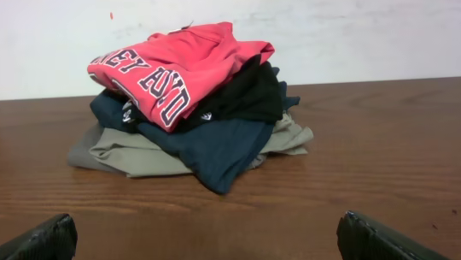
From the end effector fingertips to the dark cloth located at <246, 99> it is 286 mm.
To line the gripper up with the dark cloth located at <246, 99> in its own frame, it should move 51 mm right and 55 mm down.
